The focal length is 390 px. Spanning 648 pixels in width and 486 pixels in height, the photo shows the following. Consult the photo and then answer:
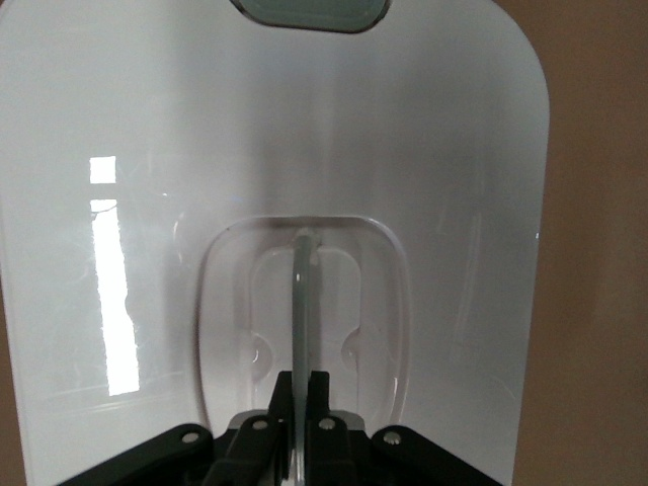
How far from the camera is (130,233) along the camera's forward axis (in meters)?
0.210

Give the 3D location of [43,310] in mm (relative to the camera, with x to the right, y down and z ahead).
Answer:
(-149, 33, 204)

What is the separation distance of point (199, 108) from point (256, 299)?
10.7 cm

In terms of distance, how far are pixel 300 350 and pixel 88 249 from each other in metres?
0.127

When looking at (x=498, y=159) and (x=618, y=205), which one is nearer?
(x=498, y=159)

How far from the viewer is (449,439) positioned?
258 millimetres

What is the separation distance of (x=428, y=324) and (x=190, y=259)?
0.494 feet

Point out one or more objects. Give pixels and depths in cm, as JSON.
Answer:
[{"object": "lid", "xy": [153, 153], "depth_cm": 20.7}, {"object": "handle blade", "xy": [302, 334], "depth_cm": 18.1}]

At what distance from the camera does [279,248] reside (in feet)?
0.707

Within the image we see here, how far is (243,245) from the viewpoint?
21.7 centimetres

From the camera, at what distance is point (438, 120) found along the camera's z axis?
234 mm

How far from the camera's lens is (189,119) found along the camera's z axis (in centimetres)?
20.8

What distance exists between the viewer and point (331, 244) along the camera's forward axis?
23.0 centimetres

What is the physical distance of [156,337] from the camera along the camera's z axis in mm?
220

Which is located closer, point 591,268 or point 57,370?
point 57,370

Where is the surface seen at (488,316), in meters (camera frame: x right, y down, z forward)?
(0.108, 0.046, 0.261)

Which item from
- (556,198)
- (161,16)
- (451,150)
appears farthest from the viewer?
(556,198)

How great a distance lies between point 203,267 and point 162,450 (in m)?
0.123
